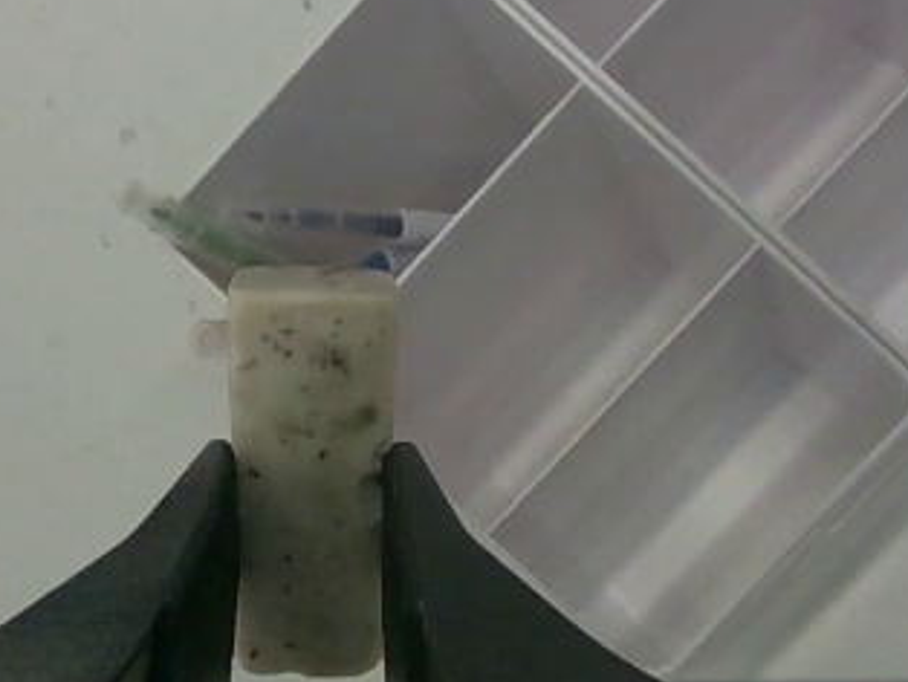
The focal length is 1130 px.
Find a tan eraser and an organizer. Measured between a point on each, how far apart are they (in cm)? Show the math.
Tan eraser: at (310, 330), depth: about 13.3 cm
Organizer: at (782, 128), depth: about 34.8 cm
Offset in the image plane: about 14.9 cm
Depth offset = 34.8 - 13.3 = 21.5 cm
Straight-line distance = sqrt(offset in the image plane^2 + depth offset^2) = sqrt(14.9^2 + 21.5^2) = 26.2 cm
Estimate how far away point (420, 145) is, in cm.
30.4
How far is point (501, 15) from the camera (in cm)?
26.2
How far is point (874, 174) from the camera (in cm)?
27.7
